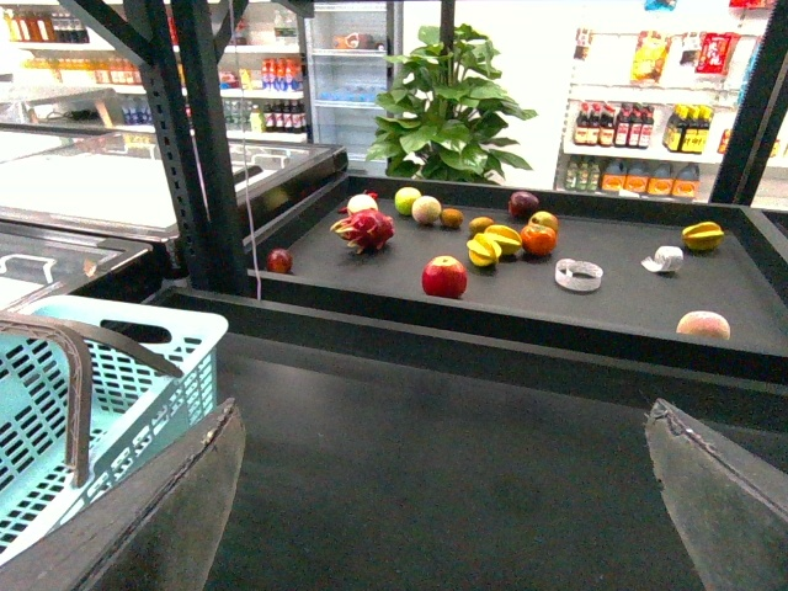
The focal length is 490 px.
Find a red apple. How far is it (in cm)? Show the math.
Position in the image: (443, 277)
Edge pixels: (423, 273), (467, 279)
Apparent size = √((467 − 423)² + (279 − 273)²) = 44 px
Real size ≈ 9.1 cm
Distance from the camera = focal length × real size ÷ apparent size = 490 × 9.1 ÷ 44 = 101.3 cm
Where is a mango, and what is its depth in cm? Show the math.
Position in the image: (702, 235)
Edge pixels: (698, 222), (707, 252)
Apparent size = √((707 − 698)² + (252 − 222)²) = 31 px
Real size ≈ 7.7 cm
Distance from the camera = focal length × real size ÷ apparent size = 490 × 7.7 ÷ 31 = 121.7 cm
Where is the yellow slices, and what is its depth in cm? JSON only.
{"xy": [493, 244], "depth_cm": 114.1}
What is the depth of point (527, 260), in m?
1.173
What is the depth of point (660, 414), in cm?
9.7
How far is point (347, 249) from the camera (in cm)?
123.9
